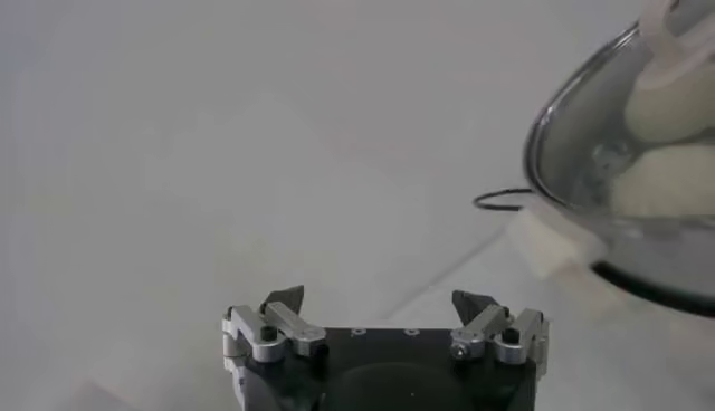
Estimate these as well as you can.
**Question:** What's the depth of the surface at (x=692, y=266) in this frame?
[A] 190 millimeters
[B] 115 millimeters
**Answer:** [A]

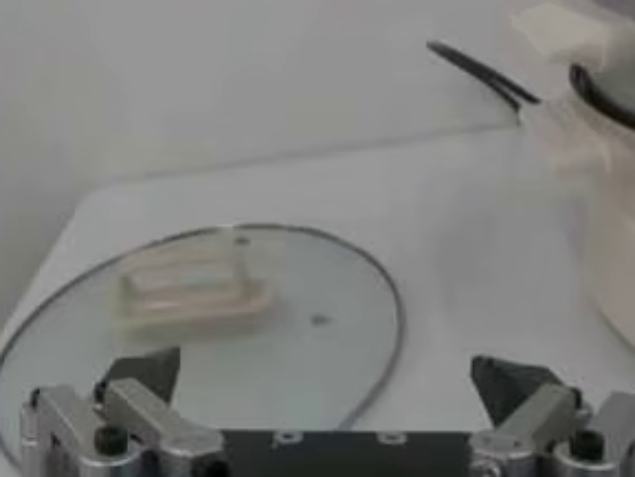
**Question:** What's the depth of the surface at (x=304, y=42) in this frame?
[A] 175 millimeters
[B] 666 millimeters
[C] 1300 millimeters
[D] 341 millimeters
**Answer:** [B]

